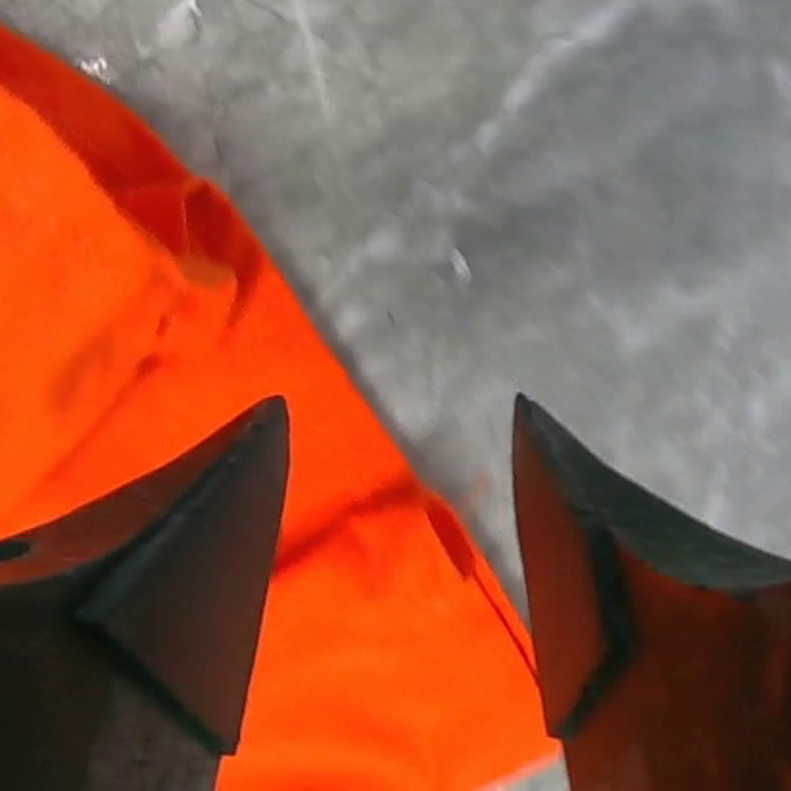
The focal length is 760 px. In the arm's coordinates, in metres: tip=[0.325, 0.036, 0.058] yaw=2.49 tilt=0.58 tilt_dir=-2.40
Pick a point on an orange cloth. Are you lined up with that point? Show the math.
Orange cloth: pixel (39, 310)
Where the gripper would land: (384, 345)
Error right in the picture ≈ -0.077 m
Error up in the picture ≈ 0.015 m
Picture right, in the arm's axes = (cos(yaw), sin(yaw)) = (cos(2.49), sin(2.49)) = (-0.795, 0.606)
Picture up, in the arm's axes = (-sin(yaw), cos(yaw)) = (-0.606, -0.795)
Move = error right * picture right + error up * picture up = -0.077 * (-0.795, 0.606) + 0.015 * (-0.606, -0.795) = (0.052, -0.059) m
Goal = tip + move = (0.325, 0.036) + (0.052, -0.059) = (0.377, -0.023) m
Length of the move = sqrt(0.052^2 + (-0.059)^2) = 0.079 m
Lined up (within 0.02 m)? 0.079 >= 0.02, so no
